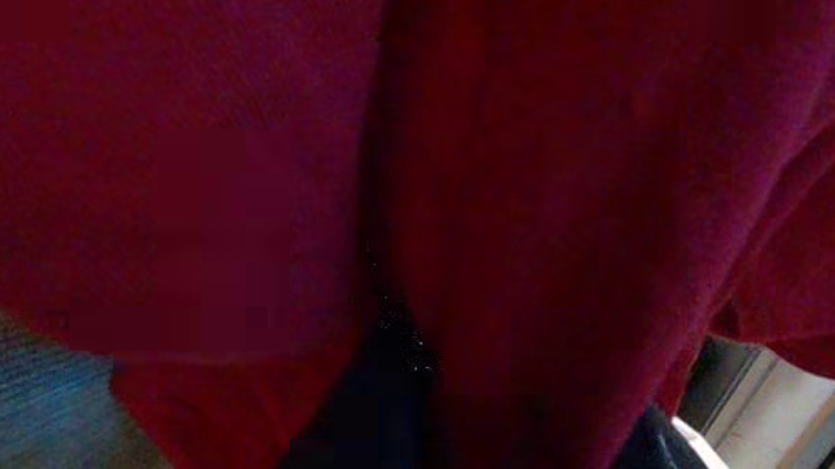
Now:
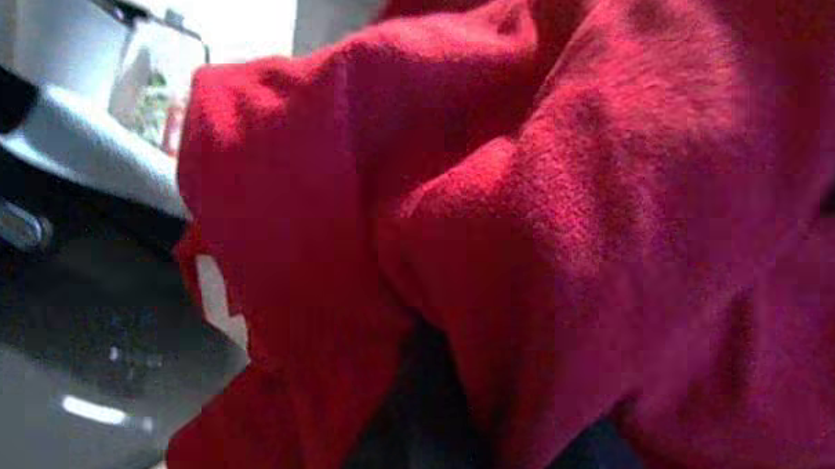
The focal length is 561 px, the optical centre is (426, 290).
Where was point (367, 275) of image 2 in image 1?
moved
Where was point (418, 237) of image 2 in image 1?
moved
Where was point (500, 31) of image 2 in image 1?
out of view
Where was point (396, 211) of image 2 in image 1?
moved
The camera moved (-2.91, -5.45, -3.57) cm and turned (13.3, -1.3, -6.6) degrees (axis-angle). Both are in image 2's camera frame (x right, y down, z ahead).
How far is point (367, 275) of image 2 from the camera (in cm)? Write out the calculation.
Same point in image 1: it moved, so can't triangulate
Estimated depth: about 8.9 cm
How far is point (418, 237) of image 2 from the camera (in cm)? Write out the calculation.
Same point in image 1: it moved, so can't triangulate
Estimated depth: about 7.1 cm
